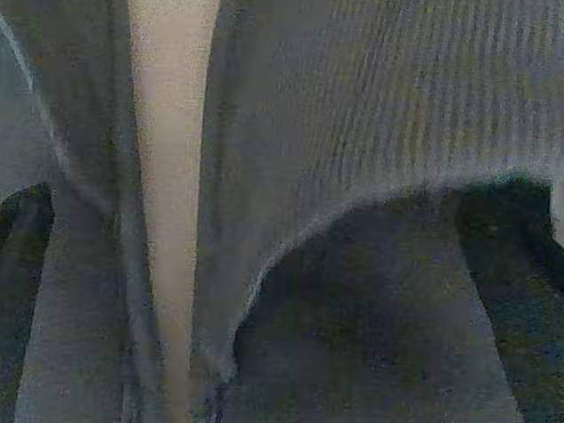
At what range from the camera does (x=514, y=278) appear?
8.3 cm

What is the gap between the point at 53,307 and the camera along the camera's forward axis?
14.9 cm

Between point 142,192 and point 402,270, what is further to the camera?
point 142,192

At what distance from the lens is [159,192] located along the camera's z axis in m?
0.159

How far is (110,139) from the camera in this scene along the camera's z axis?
153 millimetres

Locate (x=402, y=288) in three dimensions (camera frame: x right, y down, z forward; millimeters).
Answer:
(23, 15, 115)

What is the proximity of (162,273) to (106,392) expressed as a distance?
0.150 feet

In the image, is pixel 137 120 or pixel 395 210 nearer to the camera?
pixel 395 210

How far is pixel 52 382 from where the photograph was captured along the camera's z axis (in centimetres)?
11.5

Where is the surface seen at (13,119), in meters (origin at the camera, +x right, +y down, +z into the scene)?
(-0.075, -0.026, 0.153)

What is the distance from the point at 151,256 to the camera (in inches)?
6.24

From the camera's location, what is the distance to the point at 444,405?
112 mm

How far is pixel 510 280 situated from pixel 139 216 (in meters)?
0.102

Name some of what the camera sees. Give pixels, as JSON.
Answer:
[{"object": "slippers", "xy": [284, 108]}]

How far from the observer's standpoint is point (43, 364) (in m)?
0.115

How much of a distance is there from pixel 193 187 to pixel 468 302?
3.14 inches

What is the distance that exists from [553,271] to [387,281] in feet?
0.127
